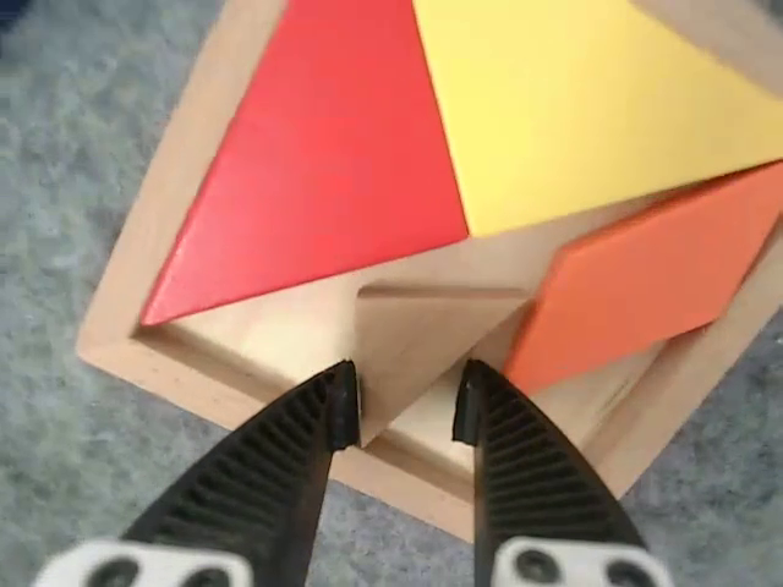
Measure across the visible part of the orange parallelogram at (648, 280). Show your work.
True size ≈ 2.6 cm
Edges: (624, 219), (671, 337)
Apparent size = √((671 - 624)² + (337 - 219)²) = 127 px
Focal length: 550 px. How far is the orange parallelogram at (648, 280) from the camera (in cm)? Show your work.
Depth = focal length · true size / apparent size = 550 · 2.6 / 127 = 11.3 cm
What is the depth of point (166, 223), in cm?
10.8
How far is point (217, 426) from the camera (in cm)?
12.9
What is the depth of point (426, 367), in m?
0.115
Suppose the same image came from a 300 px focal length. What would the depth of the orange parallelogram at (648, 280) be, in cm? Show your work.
Depth = focal length · true size / apparent size = 300 · 2.6 / 127 = 6.1 cm
